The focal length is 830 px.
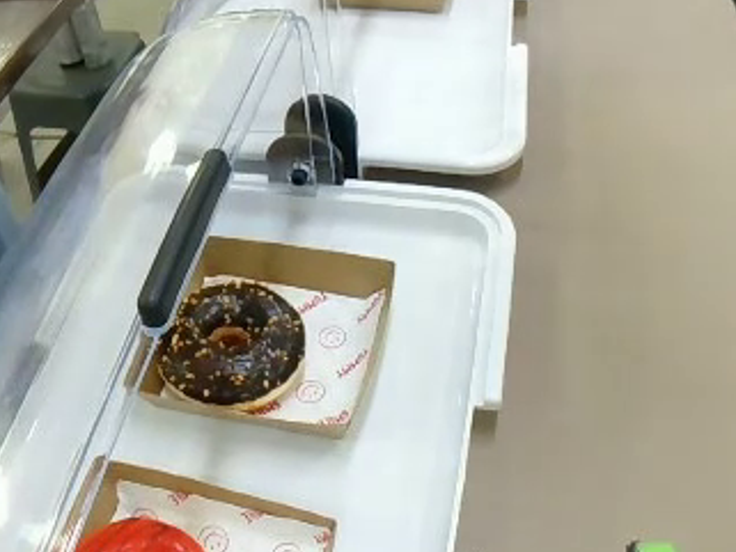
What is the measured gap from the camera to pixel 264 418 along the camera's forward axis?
0.486 meters

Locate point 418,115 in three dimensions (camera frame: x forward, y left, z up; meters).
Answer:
(0.720, -0.045, 0.141)

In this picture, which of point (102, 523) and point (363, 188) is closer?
point (102, 523)

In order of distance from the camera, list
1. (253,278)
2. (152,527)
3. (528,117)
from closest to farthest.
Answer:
(152,527) → (253,278) → (528,117)

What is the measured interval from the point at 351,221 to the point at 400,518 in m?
0.238

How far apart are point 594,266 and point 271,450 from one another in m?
0.296

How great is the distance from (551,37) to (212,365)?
572 millimetres

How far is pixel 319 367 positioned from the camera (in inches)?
20.50

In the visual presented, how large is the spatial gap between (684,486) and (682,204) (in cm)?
28.3

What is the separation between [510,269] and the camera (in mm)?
570

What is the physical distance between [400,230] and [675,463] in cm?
25.5

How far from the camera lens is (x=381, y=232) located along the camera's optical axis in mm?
607

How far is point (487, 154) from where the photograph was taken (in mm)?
663

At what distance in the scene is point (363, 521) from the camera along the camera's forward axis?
17.68 inches

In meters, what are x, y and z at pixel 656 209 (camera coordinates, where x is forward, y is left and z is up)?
(0.681, -0.246, 0.059)

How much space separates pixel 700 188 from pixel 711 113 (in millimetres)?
137

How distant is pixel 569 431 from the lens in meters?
0.513

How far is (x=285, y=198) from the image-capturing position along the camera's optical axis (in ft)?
2.038

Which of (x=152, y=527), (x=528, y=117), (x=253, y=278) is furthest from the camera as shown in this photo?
(x=528, y=117)

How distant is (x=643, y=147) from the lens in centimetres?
74.3

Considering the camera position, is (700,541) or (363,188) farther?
(363,188)

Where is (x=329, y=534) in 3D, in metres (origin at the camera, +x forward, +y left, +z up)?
(0.436, 0.020, -0.140)

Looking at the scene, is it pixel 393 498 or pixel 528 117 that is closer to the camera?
pixel 393 498
